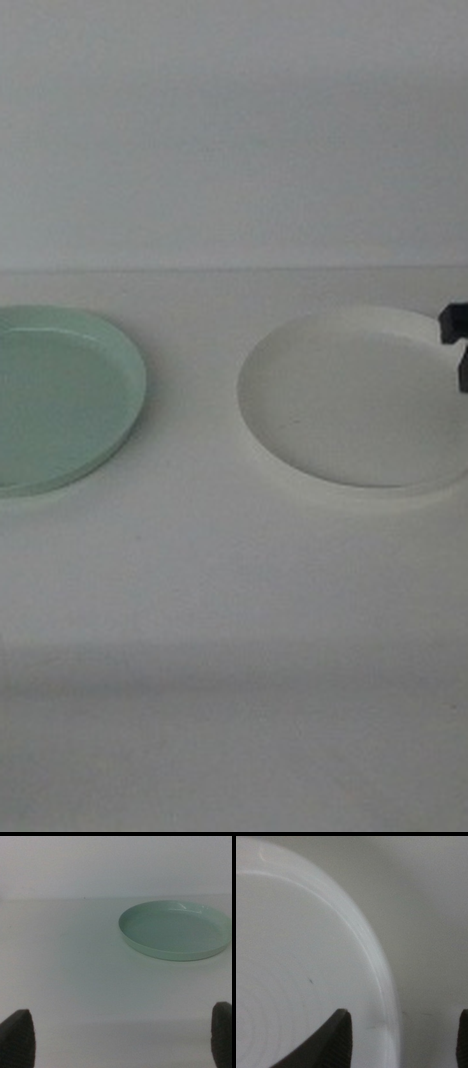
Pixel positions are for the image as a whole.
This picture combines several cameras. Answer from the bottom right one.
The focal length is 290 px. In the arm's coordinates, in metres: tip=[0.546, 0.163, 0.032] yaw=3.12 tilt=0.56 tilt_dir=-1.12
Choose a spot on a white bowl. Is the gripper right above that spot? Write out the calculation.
White bowl: at (273, 965)
Spot straight below the gripper: (413, 1025)
Gap right in the image ≈ -0.074 m
Gap up in the image ≈ 0.028 m
Image right, in the arm's axes = (cos(yaw), sin(yaw)) = (cos(3.12), sin(3.12)) = (-1.000, 0.022)
Image up, in the arm's axes = (-sin(yaw), cos(yaw)) = (-0.022, -1.000)
Move = gap right × image right + gap up × image up = -0.074 × (-1.000, 0.022) + 0.028 × (-0.022, -1.000) = (0.073, -0.030) m
Target = tip + move = (0.546, 0.163) + (0.073, -0.030) = (0.619, 0.133) m
Length of the move = √(0.073² + (-0.030)²) = 0.079 m
Lined up (within 0.02 m)? 0.079 ≥ 0.02, so no
